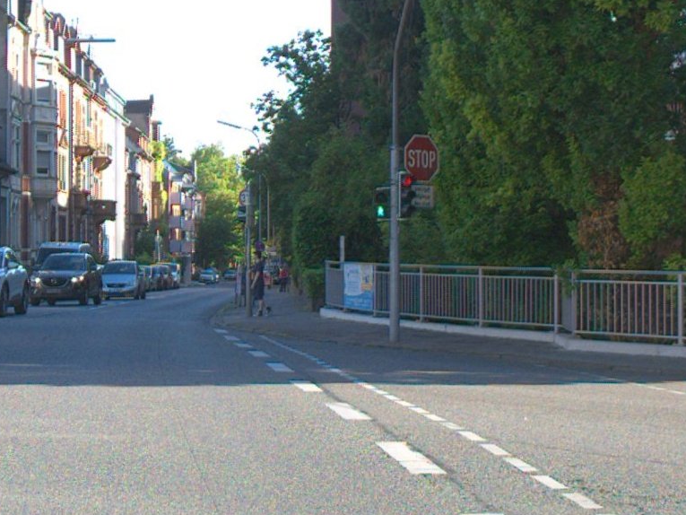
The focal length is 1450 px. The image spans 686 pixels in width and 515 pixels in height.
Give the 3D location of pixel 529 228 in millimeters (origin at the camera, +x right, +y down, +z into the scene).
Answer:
(3606, -544, 28803)

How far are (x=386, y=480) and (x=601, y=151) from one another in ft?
55.5

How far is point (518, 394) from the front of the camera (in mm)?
15774

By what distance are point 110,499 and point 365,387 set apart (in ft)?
25.0

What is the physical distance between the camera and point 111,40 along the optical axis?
46558 millimetres

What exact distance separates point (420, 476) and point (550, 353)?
50.1 ft

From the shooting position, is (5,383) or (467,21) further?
(467,21)

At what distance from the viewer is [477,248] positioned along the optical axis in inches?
1197

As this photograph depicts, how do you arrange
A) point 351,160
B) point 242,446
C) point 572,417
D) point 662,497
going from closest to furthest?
point 662,497, point 242,446, point 572,417, point 351,160

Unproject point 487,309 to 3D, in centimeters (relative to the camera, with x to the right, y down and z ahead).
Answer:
(300, 103, 3096)

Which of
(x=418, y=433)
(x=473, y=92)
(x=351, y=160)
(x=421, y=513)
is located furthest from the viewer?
(x=351, y=160)

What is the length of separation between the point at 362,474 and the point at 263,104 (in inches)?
1825

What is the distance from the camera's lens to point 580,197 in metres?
26.2

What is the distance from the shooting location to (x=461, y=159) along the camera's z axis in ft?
96.2

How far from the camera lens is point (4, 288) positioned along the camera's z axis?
33.2 meters

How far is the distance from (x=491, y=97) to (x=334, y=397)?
43.8 ft

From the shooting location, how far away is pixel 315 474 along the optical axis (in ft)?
31.4

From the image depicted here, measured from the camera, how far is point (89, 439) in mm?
10869

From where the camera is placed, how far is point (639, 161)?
1007 inches

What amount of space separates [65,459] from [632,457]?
407 cm

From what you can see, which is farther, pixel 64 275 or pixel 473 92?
pixel 64 275

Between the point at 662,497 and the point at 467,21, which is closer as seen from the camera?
the point at 662,497

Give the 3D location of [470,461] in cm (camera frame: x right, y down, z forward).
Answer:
(87, 134, 1016)
